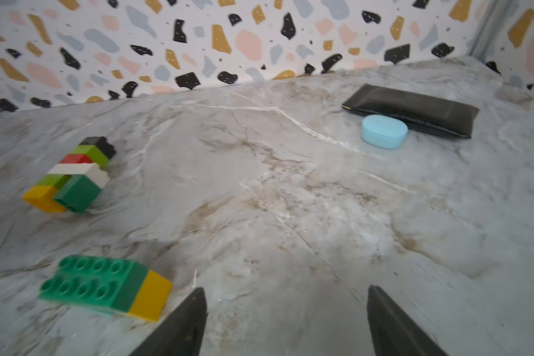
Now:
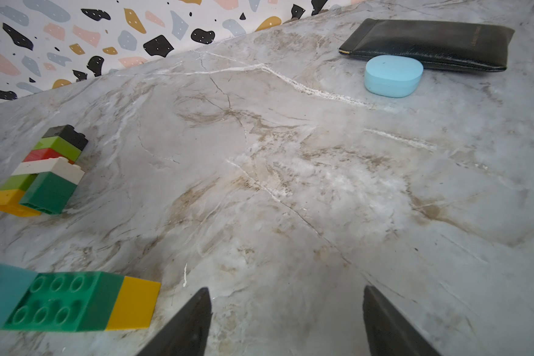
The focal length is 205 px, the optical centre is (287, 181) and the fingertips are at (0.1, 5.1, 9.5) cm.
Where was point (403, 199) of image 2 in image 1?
[387, 231]
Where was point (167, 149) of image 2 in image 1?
[188, 167]
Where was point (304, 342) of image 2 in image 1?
[297, 345]
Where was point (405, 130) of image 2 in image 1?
[391, 175]
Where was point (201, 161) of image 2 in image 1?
[218, 181]
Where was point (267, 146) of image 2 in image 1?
[276, 175]
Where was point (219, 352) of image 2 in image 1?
[220, 348]
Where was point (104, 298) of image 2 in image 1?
[132, 284]
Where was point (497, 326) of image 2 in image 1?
[458, 343]
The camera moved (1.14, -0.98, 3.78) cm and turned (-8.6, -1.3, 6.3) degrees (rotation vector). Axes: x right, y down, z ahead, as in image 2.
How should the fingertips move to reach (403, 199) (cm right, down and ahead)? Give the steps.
Same point in image 1: (387, 231)
Lens distortion: small, but non-square pixels can throw off triangulation
Estimated depth ≈ 17.7 cm
Right of the camera = (x - centre x) × depth / focal length = (403 - 287) × 17.7 / 205 = 10.0 cm
Down from the camera = (y - centre y) × depth / focal length = (199 - 181) × 17.7 / 205 = 1.6 cm
Offset = (right, down, depth) - fingertips = (10.0, 1.6, 17.7) - (0.1, 5.1, 9.5) = (9.9, -3.5, 8.2) cm
Would the fingertips close on that exact spot? no
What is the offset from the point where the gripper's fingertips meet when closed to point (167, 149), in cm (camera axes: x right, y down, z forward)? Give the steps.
Same point in image 1: (188, 167)
Lens distortion: small
With the camera's turn undone = (188, 167) rotated by (8.6, 1.3, -6.3) degrees = (189, 147)
Shift in x = 189 - 167 = 22 px
Pixels from centre = 189 - 287 = -98 px
Depth = (focal length × move right - pixels from centre × move ahead) / shift = (205 × 1.14 - (-98) × 3.78) / 22 = (233.7 - (-370.44)) / 22 = 604.14 / 22 = 27.5 cm
Right of the camera ≈ -16.1 cm
Down from the camera ≈ -4.0 cm
Offset = (right, down, depth) - fingertips = (-16.1, -4.0, 27.5) - (0.1, 5.1, 9.5) = (-16.2, -9.1, 18.0) cm
Would the fingertips close on that exact spot? no
